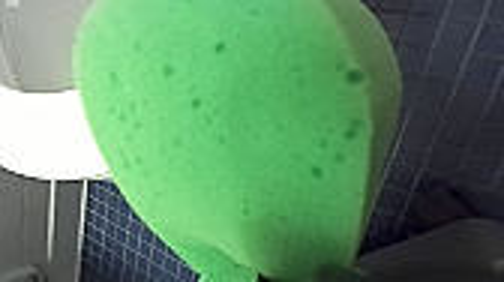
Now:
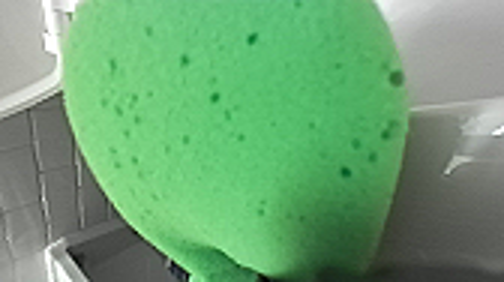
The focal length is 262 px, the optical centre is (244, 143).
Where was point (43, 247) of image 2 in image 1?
out of view
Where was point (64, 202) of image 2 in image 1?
out of view
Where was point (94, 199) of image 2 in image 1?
out of view
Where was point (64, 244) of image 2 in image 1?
out of view
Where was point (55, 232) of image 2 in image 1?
out of view
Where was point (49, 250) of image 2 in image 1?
out of view
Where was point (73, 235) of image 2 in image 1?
out of view
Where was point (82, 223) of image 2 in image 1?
out of view
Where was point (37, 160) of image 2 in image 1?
out of view
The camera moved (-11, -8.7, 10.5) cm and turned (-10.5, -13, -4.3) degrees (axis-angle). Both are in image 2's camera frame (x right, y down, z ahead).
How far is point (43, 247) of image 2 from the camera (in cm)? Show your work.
Same point in image 1: out of view, so can't triangulate
Depth by eye ≈ 70.8 cm
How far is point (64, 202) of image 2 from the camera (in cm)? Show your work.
Same point in image 1: out of view, so can't triangulate
Depth by eye ≈ 69.6 cm
